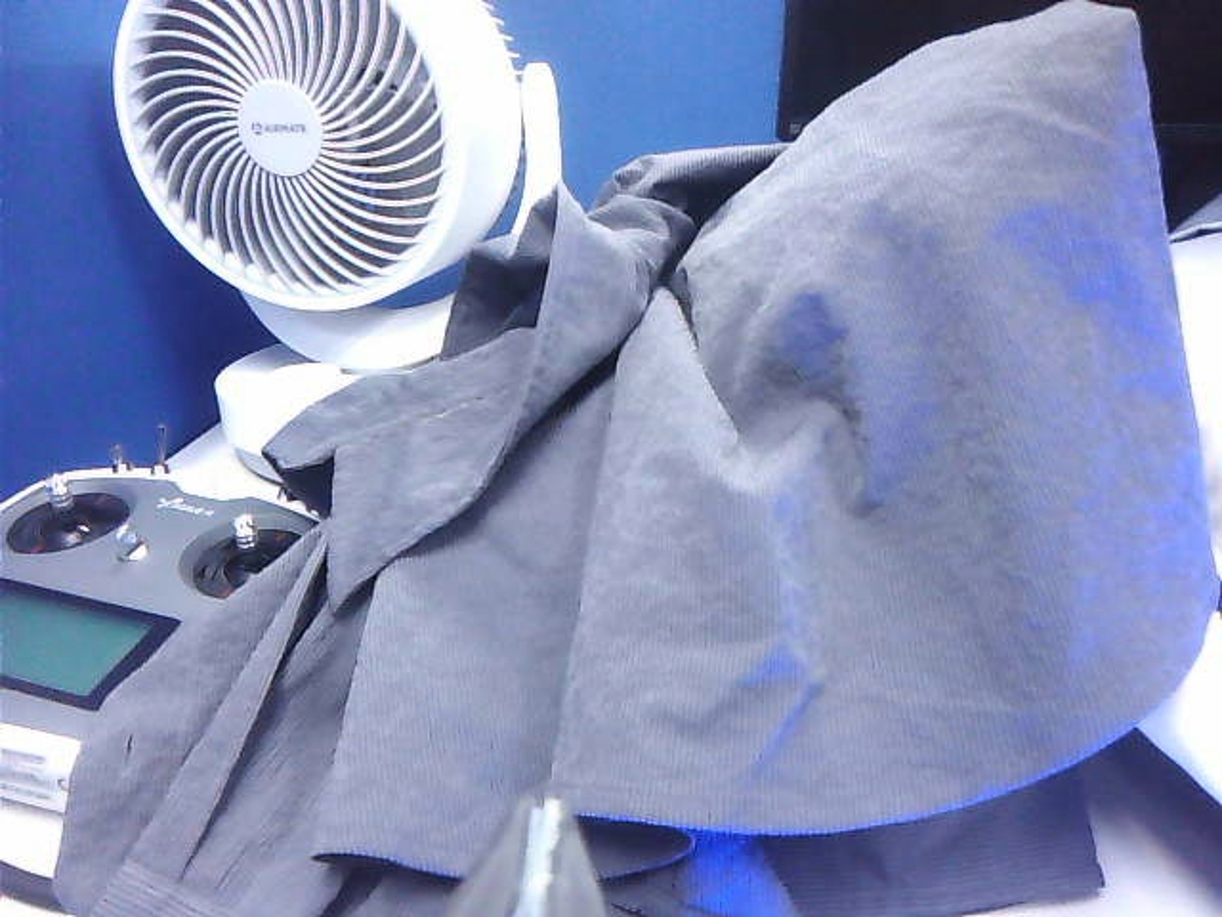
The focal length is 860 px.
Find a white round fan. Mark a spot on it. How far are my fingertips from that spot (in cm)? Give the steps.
Where the fingertips would meet: pixel (542, 808), depth ≈ 9.5 cm
White round fan: pixel (325, 148), depth ≈ 45.5 cm
Ahead = object depth - fingertip depth = 45.5 - 9.5 = 36.0 cm
Right of the fingertips ≈ -14.8 cm
Down from the fingertips ≈ -20.1 cm
Distance = √(ahead² + right² + down²) = √(36.0² + (-14.8)² + (-20.1)²) = 43.8 cm
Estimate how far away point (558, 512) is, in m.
0.262
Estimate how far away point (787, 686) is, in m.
0.223
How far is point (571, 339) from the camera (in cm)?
27.5
